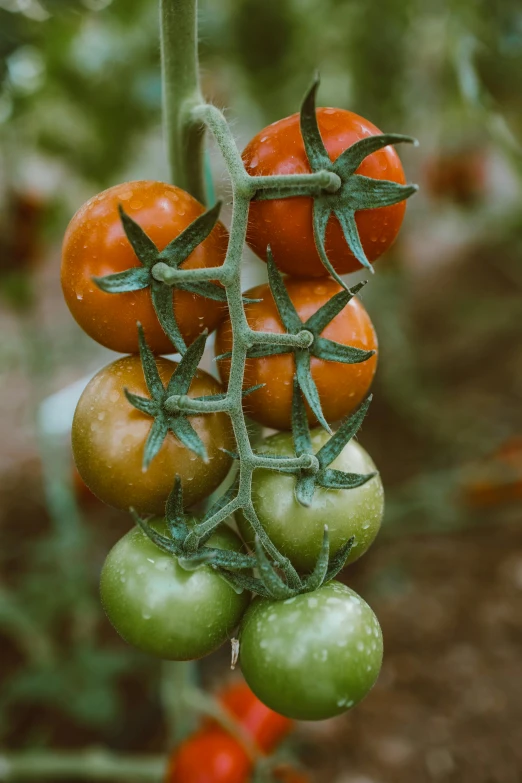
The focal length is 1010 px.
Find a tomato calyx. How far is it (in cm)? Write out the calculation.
Position in the image: (348, 184)
Edge pixels: (316, 74), (344, 286)
Span in the image = √((344 − 316)² + (286 − 74)²) = 214 px
Real span ≈ 7.3 cm
Distance = focal length × real span / span in the image = 1010 × 7.3 / 214 = 34.5 cm
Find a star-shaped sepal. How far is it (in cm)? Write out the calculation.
Position in the image: (172, 262)
Edge pixels: (162, 328), (218, 202)
Span in the image = √((218 − 162)² + (328 − 202)²) = 138 px
Real span ≈ 4.8 cm
Distance = focal length × real span / span in the image = 1010 × 4.8 / 138 = 35.1 cm
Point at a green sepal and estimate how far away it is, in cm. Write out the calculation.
Position in the image: (313, 130)
Edge pixels: (314, 75), (318, 170)
Span in the image = √((318 − 314)² + (170 − 75)²) = 95 px
Real span ≈ 3.2 cm
Distance = focal length × real span / span in the image = 1010 × 3.2 / 95 = 34.0 cm
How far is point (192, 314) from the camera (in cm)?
37.0
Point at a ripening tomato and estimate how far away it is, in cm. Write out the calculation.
Position in the image: (117, 255)
Edge pixels: (131, 351), (139, 181)
Span in the image = √((139 − 131)² + (351 − 181)²) = 170 px
Real span ≈ 6.2 cm
Distance = focal length × real span / span in the image = 1010 × 6.2 / 170 = 36.8 cm
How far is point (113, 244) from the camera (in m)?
0.36
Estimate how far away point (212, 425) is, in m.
0.37
